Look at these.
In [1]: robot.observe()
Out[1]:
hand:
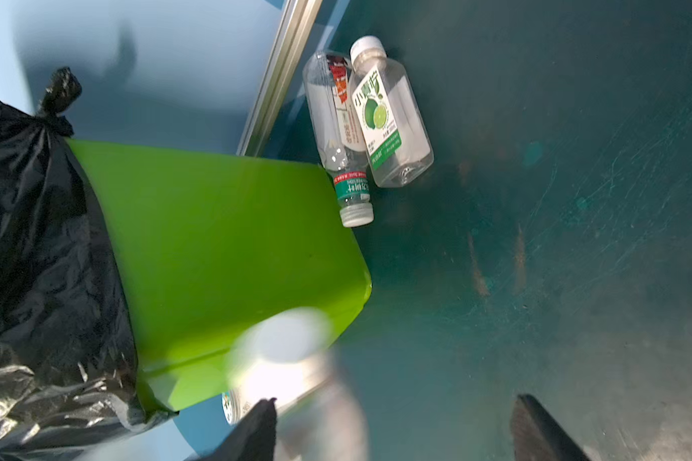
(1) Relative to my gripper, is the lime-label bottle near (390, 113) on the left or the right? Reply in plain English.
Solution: From the hand's current position, the lime-label bottle near (390, 113) is to the right.
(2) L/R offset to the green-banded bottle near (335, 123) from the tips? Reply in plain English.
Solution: In the left-right direction, the green-banded bottle near (335, 123) is displaced from the claw by 55 mm left.
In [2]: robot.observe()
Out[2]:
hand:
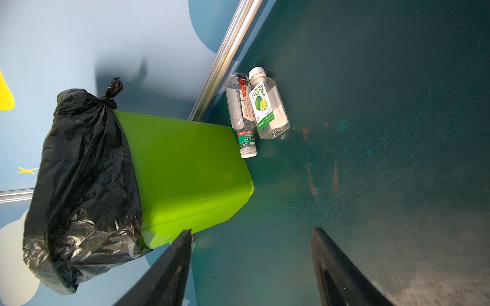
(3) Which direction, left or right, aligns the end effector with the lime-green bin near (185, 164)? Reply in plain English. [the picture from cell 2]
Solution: Relative to the gripper, the lime-green bin near (185, 164) is on the left.
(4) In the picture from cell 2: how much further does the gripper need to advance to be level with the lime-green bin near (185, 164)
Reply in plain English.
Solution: Along where the gripper points, the separation between its tips and the lime-green bin near (185, 164) is 262 mm.
